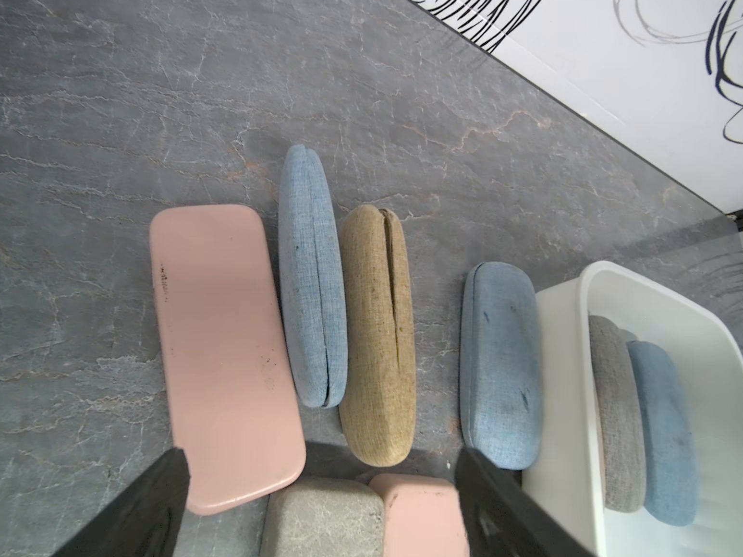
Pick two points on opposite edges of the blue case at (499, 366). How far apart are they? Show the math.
Actual size ≈ 6.6 cm
Edges: (460, 366), (539, 366)
Apparent size = 539 − 460 = 79 px
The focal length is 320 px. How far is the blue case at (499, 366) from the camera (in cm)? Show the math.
Distance from the camera = focal length × actual size / apparent size = 320 × 6.6 / 79 = 26.7 cm
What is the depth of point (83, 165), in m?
0.211
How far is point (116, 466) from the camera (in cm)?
18.0
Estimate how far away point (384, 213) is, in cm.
22.5
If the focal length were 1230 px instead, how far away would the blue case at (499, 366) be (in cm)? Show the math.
Distance from the camera = focal length × actual size / apparent size = 1230 × 6.6 / 79 = 102.8 cm
